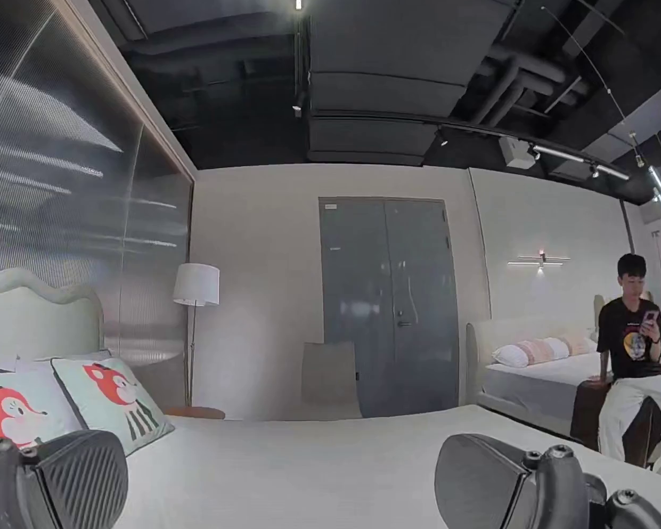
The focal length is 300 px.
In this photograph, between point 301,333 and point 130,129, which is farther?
point 301,333

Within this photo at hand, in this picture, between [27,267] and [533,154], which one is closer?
[27,267]

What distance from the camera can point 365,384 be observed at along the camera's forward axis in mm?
2833

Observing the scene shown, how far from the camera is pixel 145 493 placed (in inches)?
19.58

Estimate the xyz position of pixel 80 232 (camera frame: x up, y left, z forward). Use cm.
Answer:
(20.6, 130.2, 122.7)

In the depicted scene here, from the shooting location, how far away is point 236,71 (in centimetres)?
282.8

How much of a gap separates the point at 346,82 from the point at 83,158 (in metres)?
1.939

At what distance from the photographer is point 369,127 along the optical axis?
9.018 feet

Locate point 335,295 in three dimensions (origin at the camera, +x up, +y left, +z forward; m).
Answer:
(-0.310, -0.055, 2.999)

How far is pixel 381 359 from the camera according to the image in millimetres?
2906

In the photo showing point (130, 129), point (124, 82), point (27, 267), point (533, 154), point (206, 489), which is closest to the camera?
point (206, 489)

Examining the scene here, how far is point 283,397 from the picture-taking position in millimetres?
2708

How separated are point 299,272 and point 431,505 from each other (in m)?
2.592

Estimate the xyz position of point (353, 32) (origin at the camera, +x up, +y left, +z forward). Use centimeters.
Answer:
(155.2, -21.4, 166.6)

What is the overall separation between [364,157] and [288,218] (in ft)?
3.600

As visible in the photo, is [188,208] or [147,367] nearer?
[147,367]

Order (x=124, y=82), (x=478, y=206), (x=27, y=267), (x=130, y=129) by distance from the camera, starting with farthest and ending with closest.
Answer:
1. (x=478, y=206)
2. (x=130, y=129)
3. (x=124, y=82)
4. (x=27, y=267)

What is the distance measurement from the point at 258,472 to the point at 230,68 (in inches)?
140.16

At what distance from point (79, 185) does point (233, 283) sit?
1.856 metres

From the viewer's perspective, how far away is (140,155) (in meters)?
1.924

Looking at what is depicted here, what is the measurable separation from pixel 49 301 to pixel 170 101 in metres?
3.208

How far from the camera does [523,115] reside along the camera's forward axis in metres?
3.565

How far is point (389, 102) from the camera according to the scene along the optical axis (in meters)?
2.402
